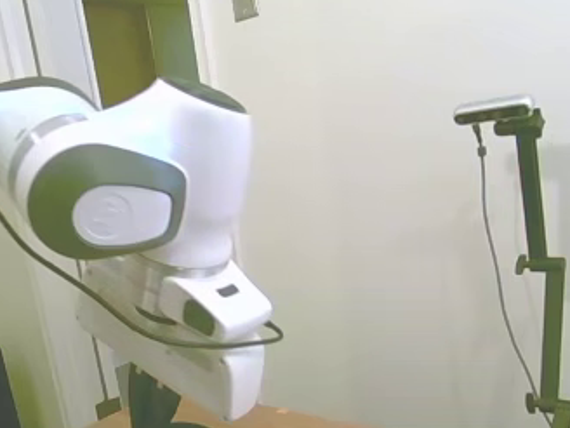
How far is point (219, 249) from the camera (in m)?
0.547
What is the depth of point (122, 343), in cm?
63.0
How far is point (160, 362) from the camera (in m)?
0.606
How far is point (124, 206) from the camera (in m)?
0.467
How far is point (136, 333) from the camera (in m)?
0.615
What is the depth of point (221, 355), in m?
0.548
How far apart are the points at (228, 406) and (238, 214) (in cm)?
15.6
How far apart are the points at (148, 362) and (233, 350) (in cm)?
10.7
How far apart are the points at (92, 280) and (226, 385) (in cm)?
17.0
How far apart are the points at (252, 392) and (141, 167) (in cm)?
21.2
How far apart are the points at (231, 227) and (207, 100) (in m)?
0.104
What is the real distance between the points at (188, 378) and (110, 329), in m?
0.099
